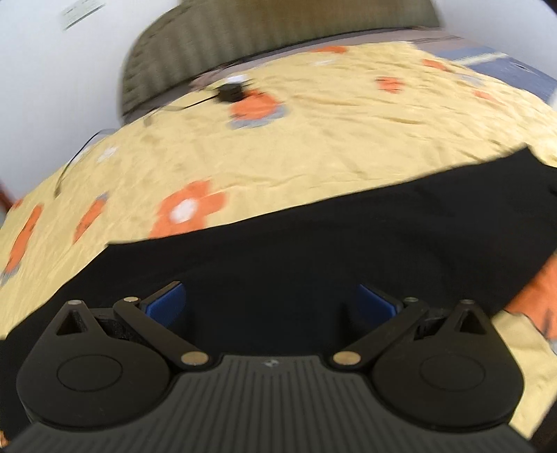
(1) What's the depth to the green headboard @ (279,45) in centimetres? Use a full sentence.
Solution: The distance from the camera to the green headboard @ (279,45) is 97.5 cm.
(2) From where this photo was taken, how far away is the surface at (460,189) in centimetres? Use a full sentence.
Solution: The depth of the surface at (460,189) is 19.4 cm.
(3) Give a pixel on a small black charger, and its distance along the optical axis in centimetres.
Solution: (230,92), 49.5 cm
(4) Point to the bedspread, then give the depth in centimetres.
Solution: (313,139), 30.2 cm
(5) Give a pixel on the pants, and its distance along the optical axis in centimetres.
Solution: (313,244), 19.9 cm
